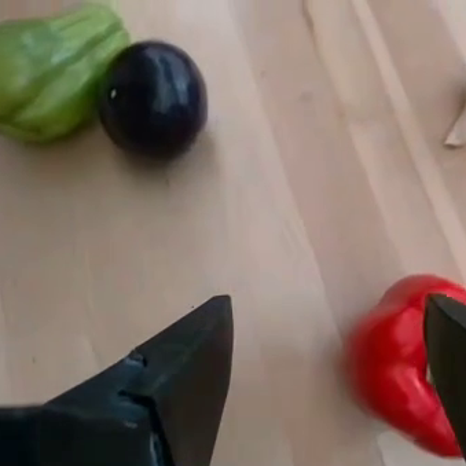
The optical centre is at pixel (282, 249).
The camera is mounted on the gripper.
### Give me the signed offset of the eggplant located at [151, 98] from the camera along each of the axes x right, y down, z forward, in millimeters.
(-70, -81, 240)

